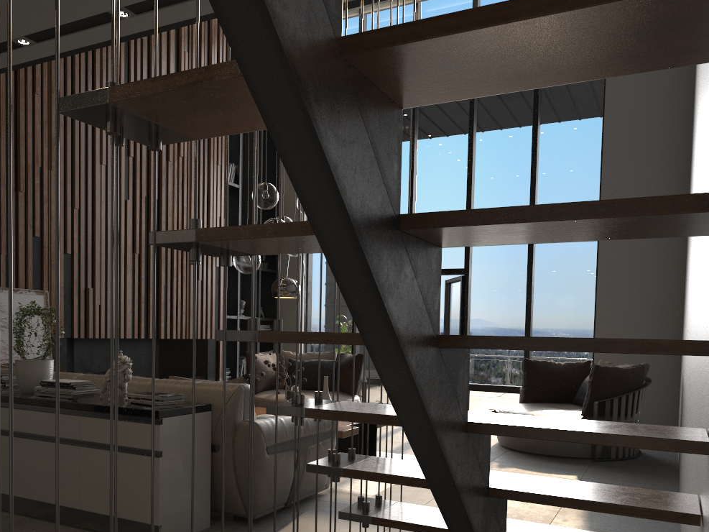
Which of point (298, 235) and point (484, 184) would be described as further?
point (484, 184)

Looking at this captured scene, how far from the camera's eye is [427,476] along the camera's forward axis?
4.92 feet

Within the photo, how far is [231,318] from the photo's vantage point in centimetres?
896

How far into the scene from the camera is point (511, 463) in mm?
5358

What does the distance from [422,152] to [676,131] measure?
325cm

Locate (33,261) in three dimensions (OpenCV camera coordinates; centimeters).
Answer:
(-302, -4, 603)

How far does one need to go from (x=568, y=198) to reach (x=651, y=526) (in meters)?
5.43

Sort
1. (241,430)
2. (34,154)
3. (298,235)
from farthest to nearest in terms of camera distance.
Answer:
(34,154)
(241,430)
(298,235)

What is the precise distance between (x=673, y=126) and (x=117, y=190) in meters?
7.68

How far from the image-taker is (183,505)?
3.19 metres

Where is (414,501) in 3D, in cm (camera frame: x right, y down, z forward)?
(40, 156, 401)

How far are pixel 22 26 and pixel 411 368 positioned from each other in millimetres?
3224

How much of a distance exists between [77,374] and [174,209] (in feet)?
12.9

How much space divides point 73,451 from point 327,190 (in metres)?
3.00

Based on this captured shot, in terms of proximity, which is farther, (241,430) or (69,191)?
(69,191)

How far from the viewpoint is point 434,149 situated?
9.25m

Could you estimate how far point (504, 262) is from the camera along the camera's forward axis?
860 cm

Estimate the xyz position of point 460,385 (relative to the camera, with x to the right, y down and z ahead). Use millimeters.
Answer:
(260, 292, 1519)

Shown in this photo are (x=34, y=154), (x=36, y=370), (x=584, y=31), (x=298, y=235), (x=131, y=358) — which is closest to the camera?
(x=584, y=31)

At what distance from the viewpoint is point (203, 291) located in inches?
319

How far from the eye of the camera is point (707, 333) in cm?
178

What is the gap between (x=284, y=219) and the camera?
19.6 ft
